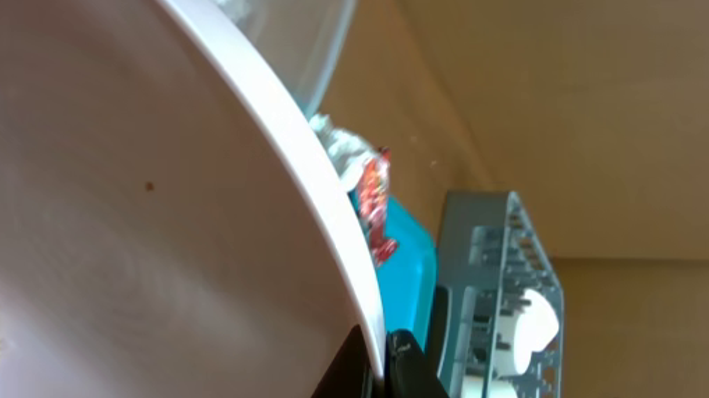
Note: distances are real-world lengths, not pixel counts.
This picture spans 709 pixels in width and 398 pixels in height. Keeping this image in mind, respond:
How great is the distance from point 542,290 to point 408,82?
617mm

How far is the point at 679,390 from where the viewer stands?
958 millimetres

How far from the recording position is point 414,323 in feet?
2.023

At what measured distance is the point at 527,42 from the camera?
625 mm

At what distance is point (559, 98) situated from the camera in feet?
2.302

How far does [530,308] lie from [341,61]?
552 millimetres

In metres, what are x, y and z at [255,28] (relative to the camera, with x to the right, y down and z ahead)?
(-0.080, -0.138, 0.368)

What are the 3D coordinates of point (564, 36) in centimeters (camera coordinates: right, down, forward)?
(29.1, -22.5, 60.1)

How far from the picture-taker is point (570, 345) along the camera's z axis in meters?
1.120

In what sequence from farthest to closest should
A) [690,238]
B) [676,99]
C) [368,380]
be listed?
[690,238] → [676,99] → [368,380]

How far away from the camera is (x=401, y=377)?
0.230ft

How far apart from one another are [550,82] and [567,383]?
0.785m

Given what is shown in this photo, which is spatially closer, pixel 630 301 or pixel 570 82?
pixel 570 82

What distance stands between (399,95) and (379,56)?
64 millimetres

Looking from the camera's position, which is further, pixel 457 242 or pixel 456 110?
pixel 456 110

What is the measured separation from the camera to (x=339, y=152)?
40.2cm

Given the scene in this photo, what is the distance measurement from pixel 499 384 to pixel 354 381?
24.27 inches

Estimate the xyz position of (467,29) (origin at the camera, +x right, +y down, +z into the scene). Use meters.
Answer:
(0.162, -0.243, 0.632)

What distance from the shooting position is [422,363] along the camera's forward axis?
7.5cm

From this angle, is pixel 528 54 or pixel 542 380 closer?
pixel 528 54

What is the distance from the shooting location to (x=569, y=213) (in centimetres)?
100.0

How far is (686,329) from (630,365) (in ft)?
0.495

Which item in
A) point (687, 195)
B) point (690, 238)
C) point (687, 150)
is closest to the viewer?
point (687, 150)
